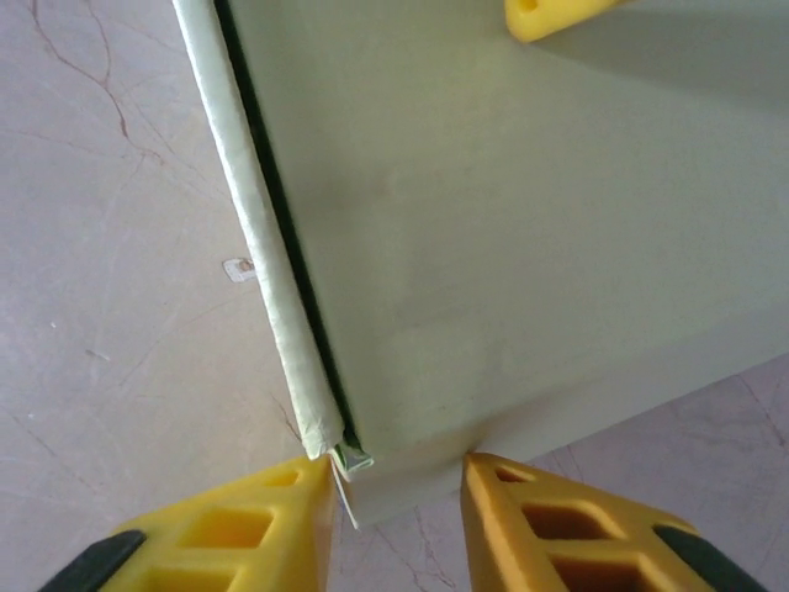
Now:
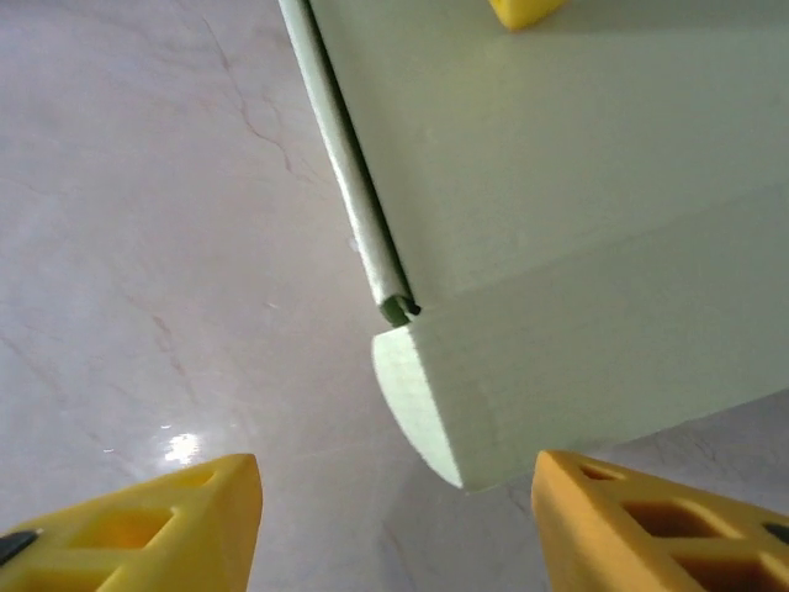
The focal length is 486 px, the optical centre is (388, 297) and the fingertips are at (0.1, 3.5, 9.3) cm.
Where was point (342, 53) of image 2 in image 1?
[255, 20]
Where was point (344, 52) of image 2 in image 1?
[260, 18]
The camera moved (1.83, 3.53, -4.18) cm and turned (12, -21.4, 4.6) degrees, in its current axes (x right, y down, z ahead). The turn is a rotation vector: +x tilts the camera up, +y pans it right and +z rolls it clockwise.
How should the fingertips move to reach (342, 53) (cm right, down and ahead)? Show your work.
Same point in image 1: (255, 20)
Lens distortion: small
With the camera's turn undone = (255, 20) rotated by (-12, 21.4, -4.6) degrees = (428, 153)
Shift in y = 153 - 53 = 100 px
Pixels from centre = 153 - 297 = -144 px
Depth = (focal length * move down - pixels from centre * move ahead) / shift = (486 * 3.53 - (-144) * (-4.18)) / 100 = (1715.58 - 601.92) / 100 = 1113.66 / 100 = 11.1 cm
Right of the camera = (x - centre x) * depth / focal length = (342 - 388) * 11.1 / 486 = -1.1 cm
Down from the camera = (y - centre y) * depth / focal length = (53 - 297) * 11.1 / 486 = -5.6 cm
From the fingertips = (right, down, depth) - fingertips = (-1.1, -5.6, 11.1) - (0.1, 3.5, 9.3) = (-1.2, -9.1, 1.8) cm
Would the fingertips close on that exact spot? no
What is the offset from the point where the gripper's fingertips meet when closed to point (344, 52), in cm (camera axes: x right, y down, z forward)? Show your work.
Same point in image 1: (260, 18)
Lens distortion: small
With the camera's turn undone = (260, 18) rotated by (-12, 21.4, -4.6) degrees = (432, 150)
Shift in y = 150 - 52 = 98 px
Pixels from centre = 150 - 297 = -147 px
Depth = (focal length * move down - pixels from centre * move ahead) / shift = (486 * 3.53 - (-147) * (-4.18)) / 98 = (1715.58 - 614.46) / 98 = 1101.12 / 98 = 11.2 cm
Right of the camera = (x - centre x) * depth / focal length = (344 - 388) * 11.2 / 486 = -1.0 cm
Down from the camera = (y - centre y) * depth / focal length = (52 - 297) * 11.2 / 486 = -5.6 cm
From the fingertips = (right, down, depth) - fingertips = (-1.0, -5.6, 11.2) - (0.1, 3.5, 9.3) = (-1.1, -9.1, 1.9) cm
Would the fingertips close on that exact spot? no
